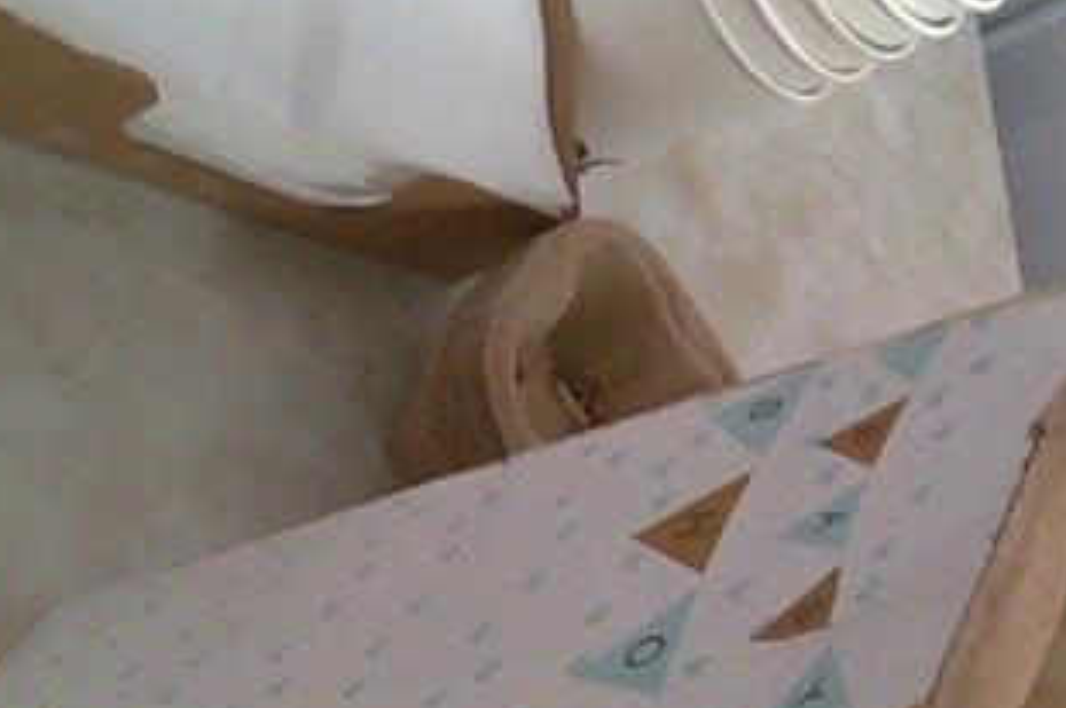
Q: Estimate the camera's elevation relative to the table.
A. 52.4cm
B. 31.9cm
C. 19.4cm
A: B.
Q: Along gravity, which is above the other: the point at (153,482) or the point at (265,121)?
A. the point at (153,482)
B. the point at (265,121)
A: B.
